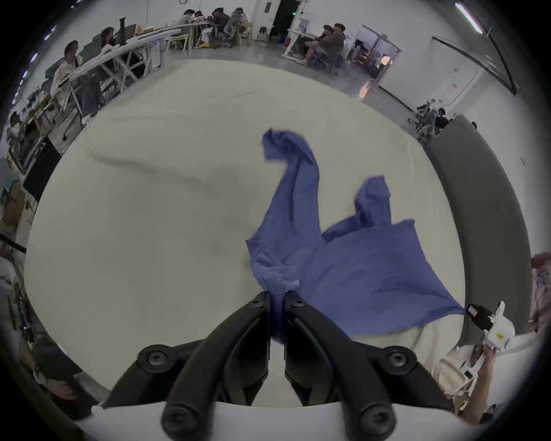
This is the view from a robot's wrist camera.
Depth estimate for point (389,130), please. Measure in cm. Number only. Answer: 70.8
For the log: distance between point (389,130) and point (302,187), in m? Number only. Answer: 0.831
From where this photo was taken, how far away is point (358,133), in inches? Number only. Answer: 21.7
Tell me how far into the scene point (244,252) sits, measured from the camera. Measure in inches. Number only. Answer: 10.8
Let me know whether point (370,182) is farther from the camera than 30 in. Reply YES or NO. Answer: NO
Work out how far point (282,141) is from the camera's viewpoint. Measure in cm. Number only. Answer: 39.3
